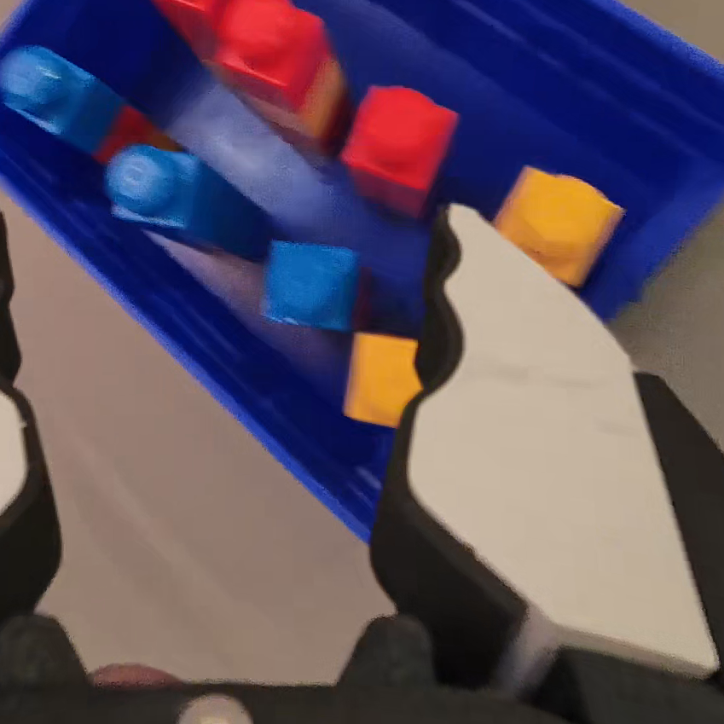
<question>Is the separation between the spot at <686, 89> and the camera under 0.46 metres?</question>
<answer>yep</answer>
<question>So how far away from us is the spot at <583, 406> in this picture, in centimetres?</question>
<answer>That's 9.0 centimetres.</answer>
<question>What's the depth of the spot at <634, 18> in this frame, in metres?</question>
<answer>Close to 0.263 metres.</answer>
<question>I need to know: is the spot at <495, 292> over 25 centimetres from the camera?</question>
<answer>nope</answer>
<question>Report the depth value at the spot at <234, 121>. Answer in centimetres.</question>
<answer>37.7 centimetres from the camera.</answer>
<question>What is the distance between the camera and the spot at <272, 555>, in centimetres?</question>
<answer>Somewhere near 38.8 centimetres.</answer>
